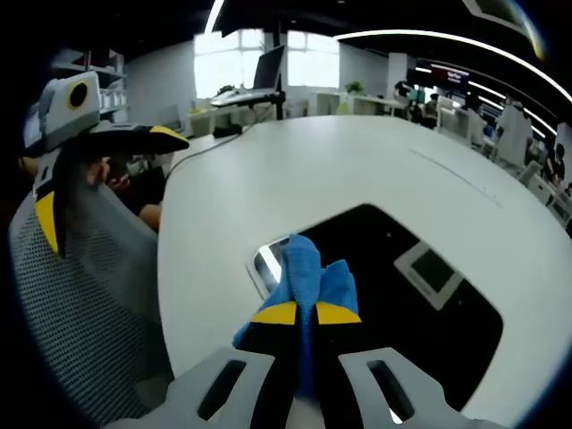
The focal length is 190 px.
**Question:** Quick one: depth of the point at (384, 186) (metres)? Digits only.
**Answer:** 0.266

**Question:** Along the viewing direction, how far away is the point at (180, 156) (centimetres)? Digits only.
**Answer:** 41.4

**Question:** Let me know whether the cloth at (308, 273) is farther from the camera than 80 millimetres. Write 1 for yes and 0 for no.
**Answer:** 1

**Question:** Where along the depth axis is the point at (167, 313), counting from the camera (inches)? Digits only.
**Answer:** 4.7

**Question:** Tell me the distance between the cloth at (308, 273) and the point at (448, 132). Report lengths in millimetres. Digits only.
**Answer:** 2288

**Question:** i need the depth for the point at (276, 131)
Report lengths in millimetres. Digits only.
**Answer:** 519

